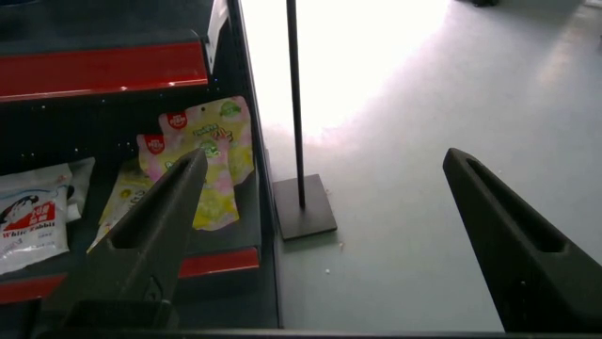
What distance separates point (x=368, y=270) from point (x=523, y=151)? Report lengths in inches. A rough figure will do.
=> 43 inches
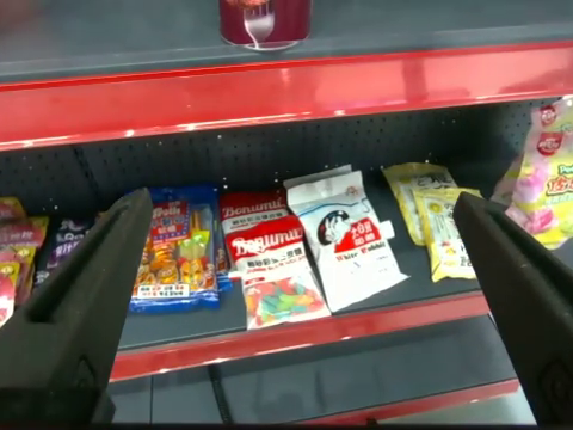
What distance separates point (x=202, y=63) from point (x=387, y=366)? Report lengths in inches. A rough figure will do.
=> 34 inches
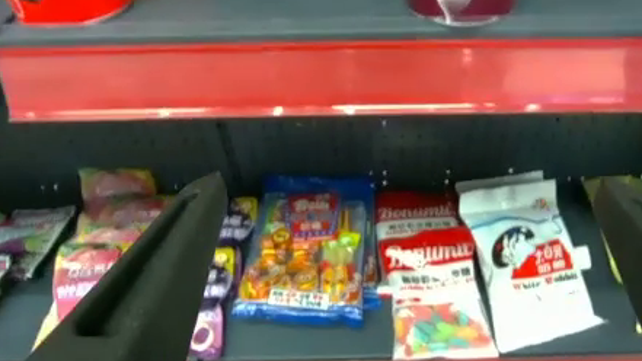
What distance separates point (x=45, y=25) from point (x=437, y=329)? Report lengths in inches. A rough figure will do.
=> 19 inches
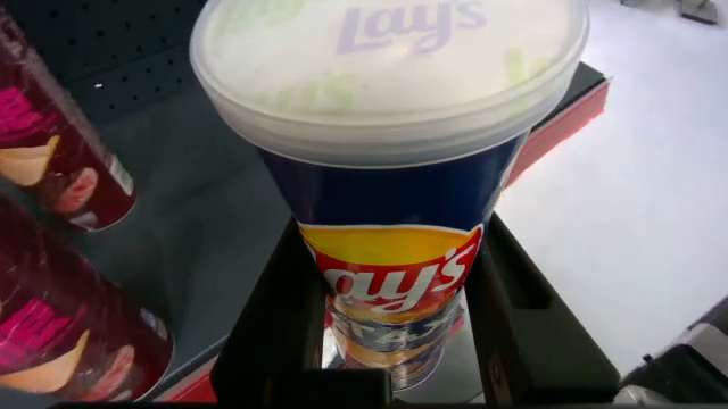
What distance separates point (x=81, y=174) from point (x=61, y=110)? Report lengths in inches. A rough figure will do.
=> 2 inches
